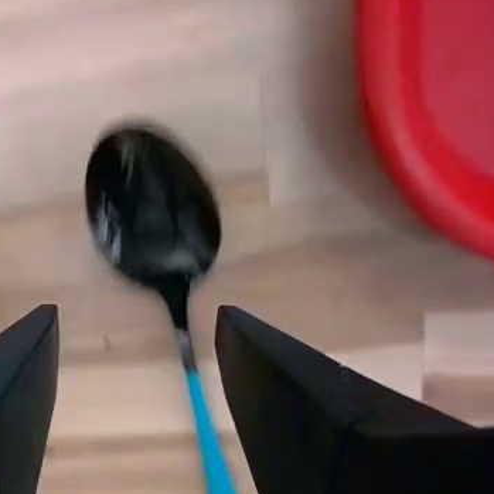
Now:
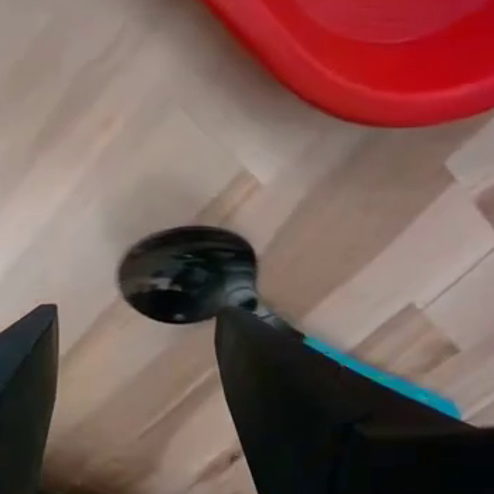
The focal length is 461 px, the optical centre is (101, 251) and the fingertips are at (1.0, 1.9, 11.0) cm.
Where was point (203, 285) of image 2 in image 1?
[154, 229]
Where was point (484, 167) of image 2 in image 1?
[454, 349]
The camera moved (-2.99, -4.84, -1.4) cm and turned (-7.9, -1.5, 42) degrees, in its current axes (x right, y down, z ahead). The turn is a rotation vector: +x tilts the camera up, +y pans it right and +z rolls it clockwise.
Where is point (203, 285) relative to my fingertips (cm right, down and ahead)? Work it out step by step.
Same point in image 1: (154, 229)
Lens distortion: small
Without the rotation = (154, 229) rotated by (7.9, 1.5, -42) degrees = (115, 135)
Disparity in y = 135 - 285 = -150 px
Pixels from centre = 135 - 251 = -116 px
Depth = (focal length × move down - pixels from centre × move ahead) / disparity = (461 × (-4.84) - (-116) × (-1.4)) / (-150) = (-2231.24 - 162.4) / (-150) = -2393.64 / (-150) = 16.0 cm
Right of the camera = (x - centre x) × depth / focal length = (203 - 101) × 16.0 / 461 = 3.5 cm
Down from the camera = (y - centre y) × depth / focal length = (285 - 251) × 16.0 / 461 = 1.2 cm
From the fingertips = (right, down, depth) - fingertips = (3.5, 1.2, 16.0) - (1.0, 1.9, 11.0) = (2.5, -0.7, 5.0) cm
Between the fingers? no
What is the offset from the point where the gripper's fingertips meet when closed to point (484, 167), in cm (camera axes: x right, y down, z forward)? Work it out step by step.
Same point in image 1: (454, 349)
Lens distortion: small
Without the rotation = (454, 349) rotated by (7.9, 1.5, -42) degrees = (431, 17)
Disparity in y = 17 - 167 = -150 px
Pixels from centre = 17 - 251 = -234 px
Depth = (focal length × move down - pixels from centre × move ahead) / disparity = (461 × (-4.84) - (-234) × (-1.4)) / (-150) = (-2231.24 - 327.6) / (-150) = -2558.84 / (-150) = 17.1 cm
Right of the camera ≈ 14.4 cm
Down from the camera ≈ -3.1 cm
From the fingertips = (right, down, depth) - fingertips = (14.4, -3.1, 17.1) - (1.0, 1.9, 11.0) = (13.4, -5.0, 6.1) cm
Between the fingers? no
